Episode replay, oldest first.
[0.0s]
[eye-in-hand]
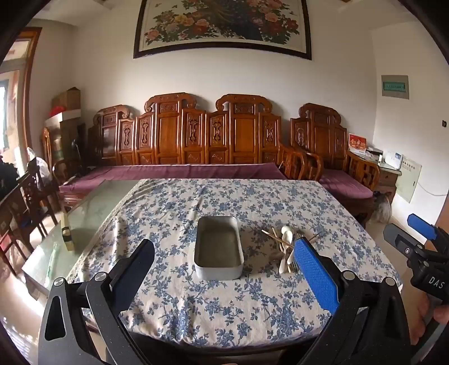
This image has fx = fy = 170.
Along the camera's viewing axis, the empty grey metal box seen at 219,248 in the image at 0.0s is 49.7cm out.
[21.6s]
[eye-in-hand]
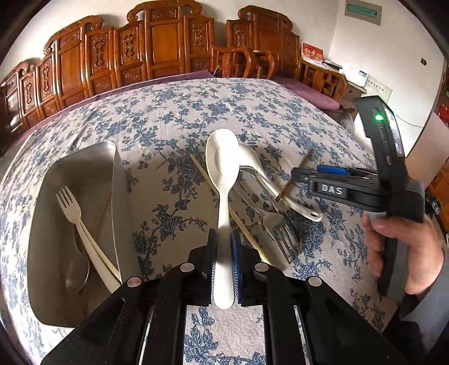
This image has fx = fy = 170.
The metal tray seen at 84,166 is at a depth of 18.3cm.
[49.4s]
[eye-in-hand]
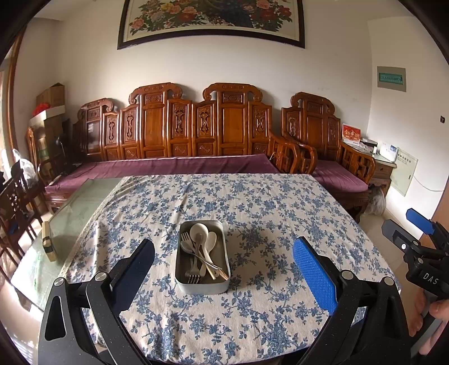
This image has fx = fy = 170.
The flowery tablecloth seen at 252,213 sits 61.6cm from the camera.
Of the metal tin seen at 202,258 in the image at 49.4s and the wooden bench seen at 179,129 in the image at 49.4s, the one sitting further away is the wooden bench.
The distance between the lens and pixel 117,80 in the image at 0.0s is 130.8cm.
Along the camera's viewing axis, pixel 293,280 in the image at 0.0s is 38.5cm out.
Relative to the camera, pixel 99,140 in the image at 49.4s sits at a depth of 136.5cm.
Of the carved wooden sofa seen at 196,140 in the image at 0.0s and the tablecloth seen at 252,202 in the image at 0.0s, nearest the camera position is the tablecloth.
